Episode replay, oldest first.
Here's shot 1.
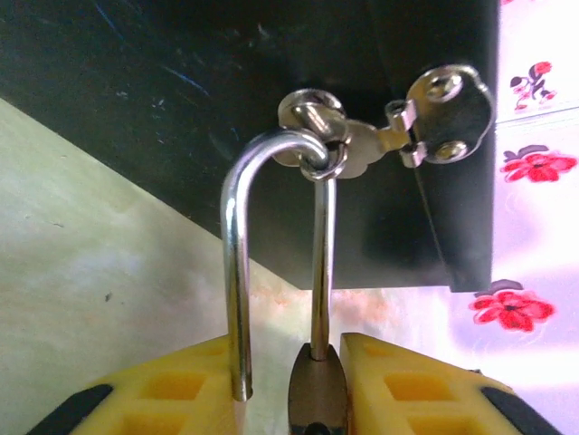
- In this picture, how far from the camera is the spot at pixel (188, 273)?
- 111 mm
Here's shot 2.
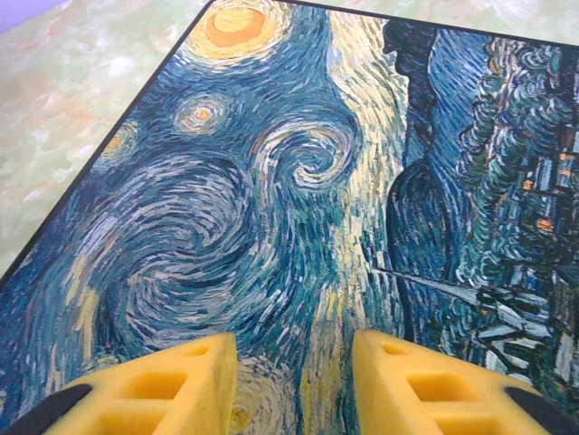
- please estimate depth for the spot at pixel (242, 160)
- 122 mm
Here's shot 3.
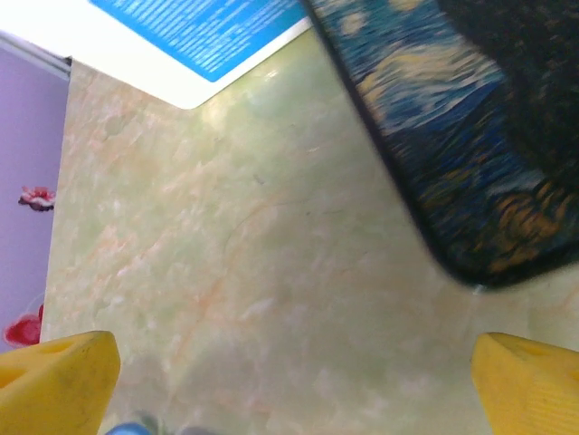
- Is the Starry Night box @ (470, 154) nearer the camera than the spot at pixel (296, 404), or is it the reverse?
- The Starry Night box @ (470, 154)
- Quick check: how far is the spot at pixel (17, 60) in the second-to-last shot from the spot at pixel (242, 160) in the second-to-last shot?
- 293 mm
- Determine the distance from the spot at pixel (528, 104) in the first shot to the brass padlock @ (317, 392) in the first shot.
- 795 mm
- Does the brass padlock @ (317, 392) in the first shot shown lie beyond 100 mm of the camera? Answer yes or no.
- No
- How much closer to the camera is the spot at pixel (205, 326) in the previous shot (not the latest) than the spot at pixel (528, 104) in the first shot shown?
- 573 mm
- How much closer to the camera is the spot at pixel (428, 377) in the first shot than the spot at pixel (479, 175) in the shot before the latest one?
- 44 mm
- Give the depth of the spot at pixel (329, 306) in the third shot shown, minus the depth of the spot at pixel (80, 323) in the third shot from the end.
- 125 mm
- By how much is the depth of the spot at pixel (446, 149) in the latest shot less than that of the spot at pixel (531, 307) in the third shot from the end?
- 468 mm
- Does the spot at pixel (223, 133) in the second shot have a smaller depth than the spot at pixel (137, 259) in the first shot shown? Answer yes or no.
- No
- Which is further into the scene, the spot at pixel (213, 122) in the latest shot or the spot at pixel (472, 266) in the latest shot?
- The spot at pixel (213, 122) in the latest shot
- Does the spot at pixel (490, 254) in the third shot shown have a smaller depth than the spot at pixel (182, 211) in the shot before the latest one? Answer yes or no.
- Yes
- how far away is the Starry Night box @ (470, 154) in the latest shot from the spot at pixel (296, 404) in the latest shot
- 168 mm
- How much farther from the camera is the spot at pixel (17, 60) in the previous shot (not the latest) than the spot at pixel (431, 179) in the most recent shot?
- 190 mm
